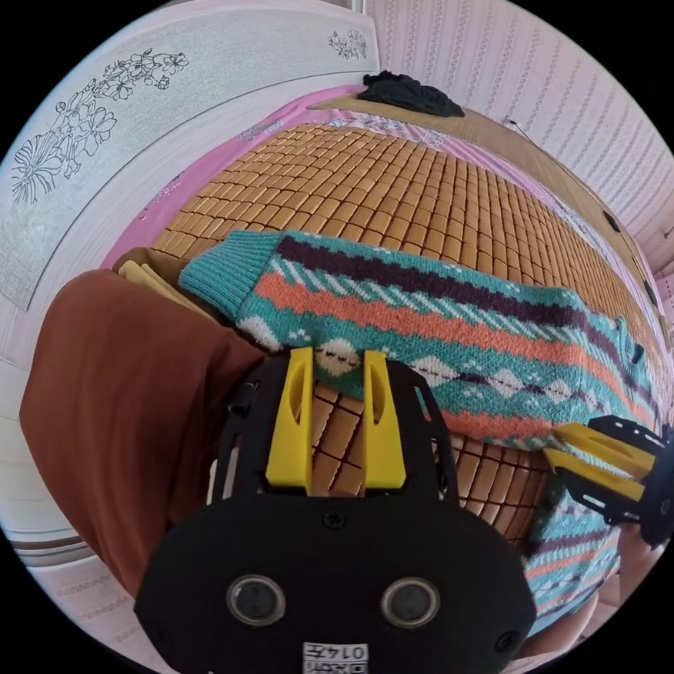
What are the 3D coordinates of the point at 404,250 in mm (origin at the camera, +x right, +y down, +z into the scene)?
(70, -91, 211)

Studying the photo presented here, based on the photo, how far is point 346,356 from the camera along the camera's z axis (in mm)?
161

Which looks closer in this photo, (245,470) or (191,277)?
(245,470)

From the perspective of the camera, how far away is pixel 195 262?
0.19 m

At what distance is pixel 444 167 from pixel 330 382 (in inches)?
16.44

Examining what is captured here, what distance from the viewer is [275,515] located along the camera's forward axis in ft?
0.14

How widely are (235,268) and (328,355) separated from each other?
12.3 centimetres

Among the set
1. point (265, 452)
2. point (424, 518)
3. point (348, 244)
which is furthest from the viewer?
point (348, 244)

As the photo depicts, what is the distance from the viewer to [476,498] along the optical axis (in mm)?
125

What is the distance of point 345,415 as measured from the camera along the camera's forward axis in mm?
157

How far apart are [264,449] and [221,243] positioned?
8.78 inches

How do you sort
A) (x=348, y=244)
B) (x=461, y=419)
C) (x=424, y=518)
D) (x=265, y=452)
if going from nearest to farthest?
(x=424, y=518) → (x=265, y=452) → (x=461, y=419) → (x=348, y=244)

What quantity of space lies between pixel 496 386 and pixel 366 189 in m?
0.27

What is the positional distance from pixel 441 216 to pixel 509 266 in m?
0.11

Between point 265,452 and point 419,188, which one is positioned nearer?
point 265,452

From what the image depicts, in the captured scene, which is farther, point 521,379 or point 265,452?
point 521,379

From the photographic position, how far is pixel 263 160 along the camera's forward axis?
29.1 cm

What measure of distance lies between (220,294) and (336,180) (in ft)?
0.73

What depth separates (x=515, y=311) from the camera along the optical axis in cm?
17.1

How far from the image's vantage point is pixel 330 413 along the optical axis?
0.519ft

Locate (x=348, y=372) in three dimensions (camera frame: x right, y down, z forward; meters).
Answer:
(0.009, 0.027, 0.160)

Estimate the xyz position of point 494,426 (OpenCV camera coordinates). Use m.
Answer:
(0.128, 0.071, 0.138)

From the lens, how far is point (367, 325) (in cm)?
16.6
